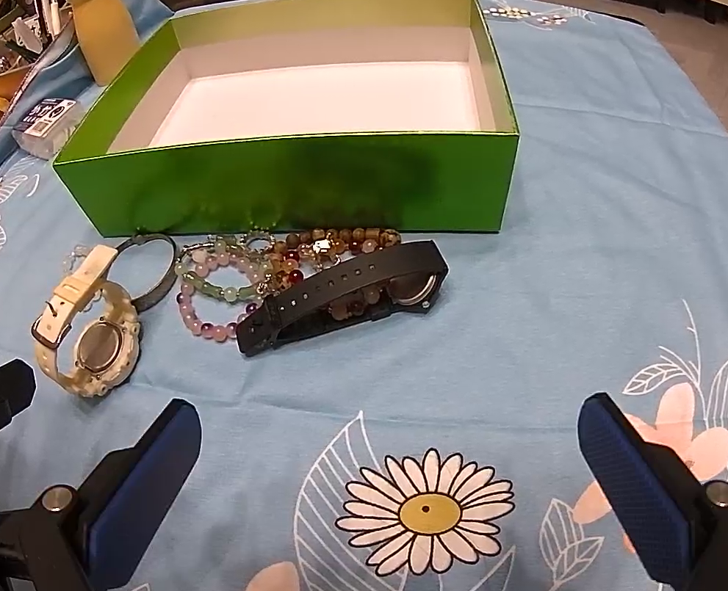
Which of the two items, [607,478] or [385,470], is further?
[385,470]

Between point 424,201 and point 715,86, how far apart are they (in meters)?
1.63

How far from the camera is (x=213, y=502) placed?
0.19 m

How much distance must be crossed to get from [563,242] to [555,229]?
0.035ft

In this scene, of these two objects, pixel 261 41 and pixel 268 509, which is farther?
pixel 261 41

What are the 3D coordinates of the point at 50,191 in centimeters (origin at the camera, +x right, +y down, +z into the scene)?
(-27.9, -8.6, 32.2)

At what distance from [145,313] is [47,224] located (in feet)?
0.51

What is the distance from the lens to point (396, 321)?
0.763 feet

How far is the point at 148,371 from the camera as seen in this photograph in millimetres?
228

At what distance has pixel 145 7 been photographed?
17.86 inches

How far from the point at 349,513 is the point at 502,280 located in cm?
14.4

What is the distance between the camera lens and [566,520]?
0.17 m

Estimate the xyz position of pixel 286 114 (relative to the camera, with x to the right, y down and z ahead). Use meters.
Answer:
(-0.063, -0.142, 0.335)

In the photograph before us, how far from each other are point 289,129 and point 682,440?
0.33 meters

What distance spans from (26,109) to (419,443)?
0.50 meters

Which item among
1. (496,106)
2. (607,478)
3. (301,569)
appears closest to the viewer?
(607,478)

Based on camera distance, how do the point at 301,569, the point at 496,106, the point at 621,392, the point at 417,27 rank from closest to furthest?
the point at 301,569, the point at 621,392, the point at 496,106, the point at 417,27

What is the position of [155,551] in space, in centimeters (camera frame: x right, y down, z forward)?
(-10.1, 12.4, 17.5)

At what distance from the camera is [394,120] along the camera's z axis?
1.048ft

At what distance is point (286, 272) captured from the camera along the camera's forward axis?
246 millimetres

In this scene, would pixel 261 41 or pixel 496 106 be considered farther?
pixel 261 41

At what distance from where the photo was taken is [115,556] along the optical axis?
6.6 centimetres

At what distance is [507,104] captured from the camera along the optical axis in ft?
0.68
